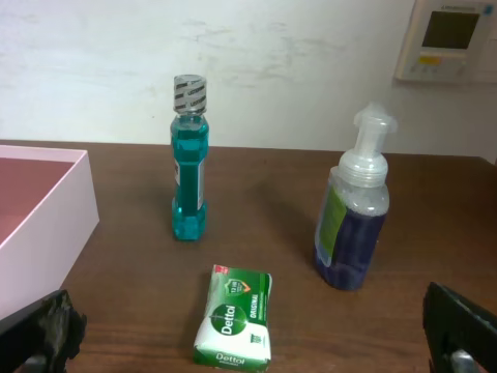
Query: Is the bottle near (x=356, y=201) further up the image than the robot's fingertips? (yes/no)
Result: Yes
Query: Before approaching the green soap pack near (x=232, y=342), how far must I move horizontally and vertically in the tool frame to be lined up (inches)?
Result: Left by 0.1 inches, down by 5.2 inches
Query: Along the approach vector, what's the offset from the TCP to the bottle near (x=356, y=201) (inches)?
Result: ~7.5 inches
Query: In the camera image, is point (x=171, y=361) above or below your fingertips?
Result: Below
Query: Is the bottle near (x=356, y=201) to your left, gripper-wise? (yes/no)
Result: No
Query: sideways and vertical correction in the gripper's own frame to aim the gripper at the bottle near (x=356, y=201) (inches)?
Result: Right by 4.2 inches, down by 2.5 inches
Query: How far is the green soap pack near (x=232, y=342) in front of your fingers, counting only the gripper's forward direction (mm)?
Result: ~102 millimeters
